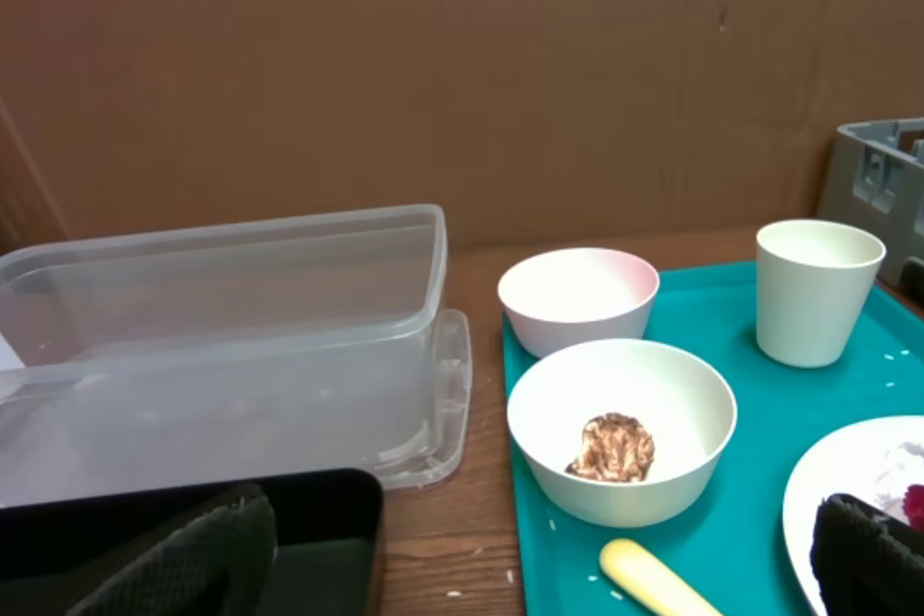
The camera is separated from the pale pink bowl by 470 millimeters.
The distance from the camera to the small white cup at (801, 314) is 363 millimeters.
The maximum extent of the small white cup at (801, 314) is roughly 101 millimeters.
